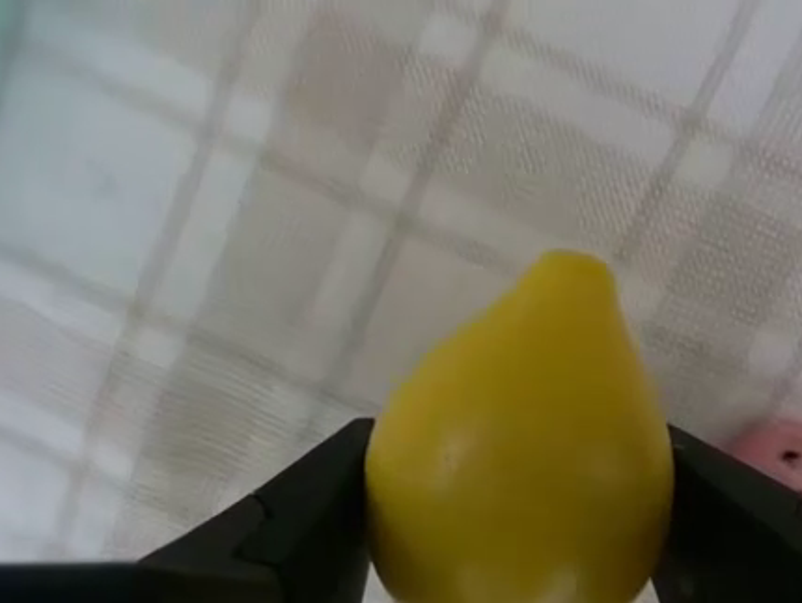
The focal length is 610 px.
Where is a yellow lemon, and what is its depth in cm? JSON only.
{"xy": [521, 458], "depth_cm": 7.6}
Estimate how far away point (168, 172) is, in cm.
10.7
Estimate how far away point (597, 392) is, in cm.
7.9
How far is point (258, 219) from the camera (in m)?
0.109
